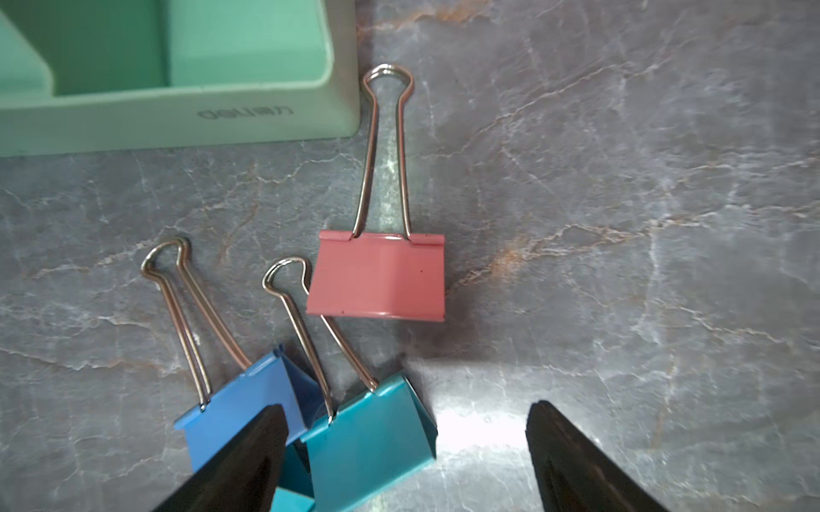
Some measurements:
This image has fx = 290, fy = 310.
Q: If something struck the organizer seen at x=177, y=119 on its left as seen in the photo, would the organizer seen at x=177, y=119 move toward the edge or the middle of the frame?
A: the middle
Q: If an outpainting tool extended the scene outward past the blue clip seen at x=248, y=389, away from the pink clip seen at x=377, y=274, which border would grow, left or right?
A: left
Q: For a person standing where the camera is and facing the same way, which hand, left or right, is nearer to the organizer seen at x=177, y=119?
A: left
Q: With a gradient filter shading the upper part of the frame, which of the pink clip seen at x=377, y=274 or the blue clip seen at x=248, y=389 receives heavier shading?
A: the pink clip
